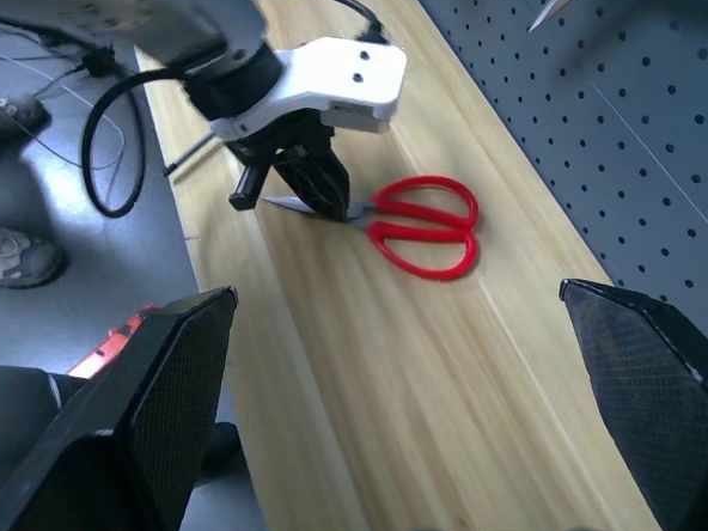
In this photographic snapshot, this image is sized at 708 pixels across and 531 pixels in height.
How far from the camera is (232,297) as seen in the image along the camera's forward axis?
0.344ft

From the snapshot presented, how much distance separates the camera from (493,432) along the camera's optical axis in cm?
29.8

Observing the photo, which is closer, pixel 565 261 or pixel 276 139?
pixel 276 139

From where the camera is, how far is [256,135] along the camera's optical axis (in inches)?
10.68

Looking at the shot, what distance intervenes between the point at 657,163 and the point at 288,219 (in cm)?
25.2

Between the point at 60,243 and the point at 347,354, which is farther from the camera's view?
the point at 60,243

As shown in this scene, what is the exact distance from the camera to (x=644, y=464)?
7.6 centimetres

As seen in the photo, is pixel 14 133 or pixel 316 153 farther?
pixel 14 133

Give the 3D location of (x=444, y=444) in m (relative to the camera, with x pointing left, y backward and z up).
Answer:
(-0.056, -0.294, -0.112)

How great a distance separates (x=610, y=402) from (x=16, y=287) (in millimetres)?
1189

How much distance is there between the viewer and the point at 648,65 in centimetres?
27.6

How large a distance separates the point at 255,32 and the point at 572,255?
0.275 metres

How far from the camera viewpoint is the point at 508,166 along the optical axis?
0.397 m

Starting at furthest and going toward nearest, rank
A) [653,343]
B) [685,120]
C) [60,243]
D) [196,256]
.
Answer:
[60,243]
[196,256]
[685,120]
[653,343]

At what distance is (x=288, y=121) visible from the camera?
274 millimetres

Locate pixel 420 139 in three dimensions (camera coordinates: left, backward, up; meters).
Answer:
(-0.057, -0.402, 0.109)

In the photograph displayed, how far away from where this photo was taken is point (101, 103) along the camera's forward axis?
26.4cm

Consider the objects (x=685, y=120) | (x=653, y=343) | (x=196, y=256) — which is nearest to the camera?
(x=653, y=343)

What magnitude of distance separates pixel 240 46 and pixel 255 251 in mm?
152

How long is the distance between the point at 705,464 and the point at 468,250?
29.2cm

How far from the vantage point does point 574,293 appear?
0.334 ft

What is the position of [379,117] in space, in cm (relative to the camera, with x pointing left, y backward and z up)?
(-1.4, -25.2, 8.0)

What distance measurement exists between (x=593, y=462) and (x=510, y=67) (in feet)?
1.024
